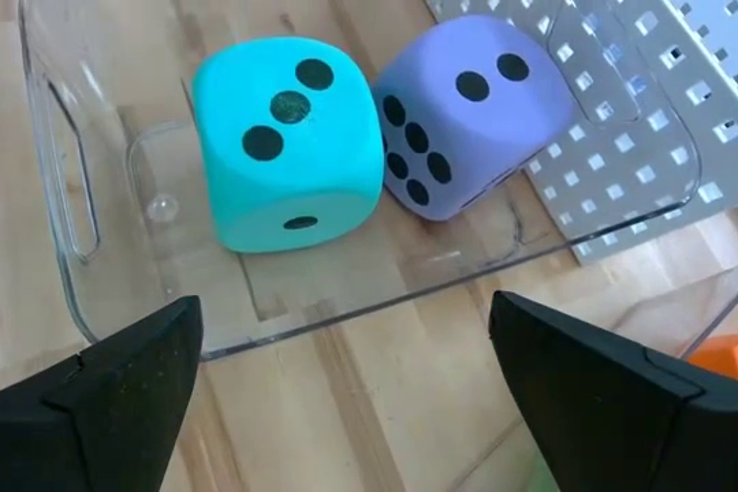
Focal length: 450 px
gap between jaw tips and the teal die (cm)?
The Euclidean distance from the gripper fingertips to the teal die is 10.9 centimeters.
